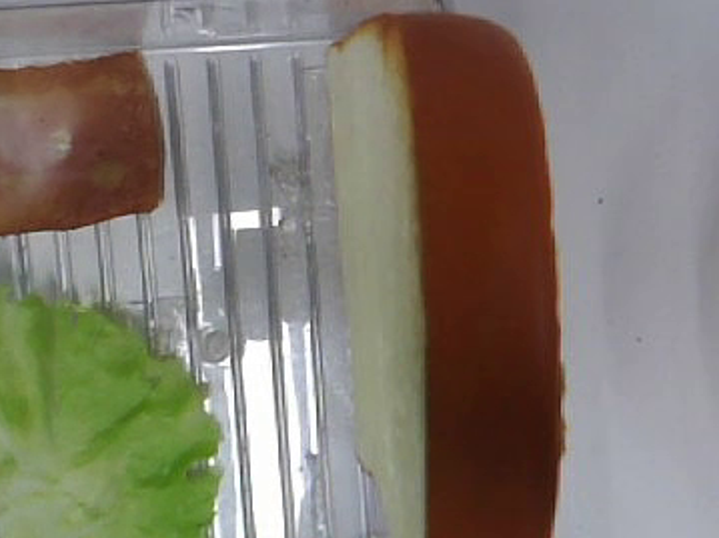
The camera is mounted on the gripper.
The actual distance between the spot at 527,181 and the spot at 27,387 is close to 170 millimeters.
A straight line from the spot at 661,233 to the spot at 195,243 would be 127 millimeters long.
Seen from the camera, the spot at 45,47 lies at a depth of 263 millimeters.
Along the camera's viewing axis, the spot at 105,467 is 266 millimeters out.
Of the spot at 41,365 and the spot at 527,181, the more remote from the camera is the spot at 41,365.
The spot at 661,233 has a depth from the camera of 267 millimeters.
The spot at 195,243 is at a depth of 268 millimeters.
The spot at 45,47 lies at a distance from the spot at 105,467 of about 112 millimeters.
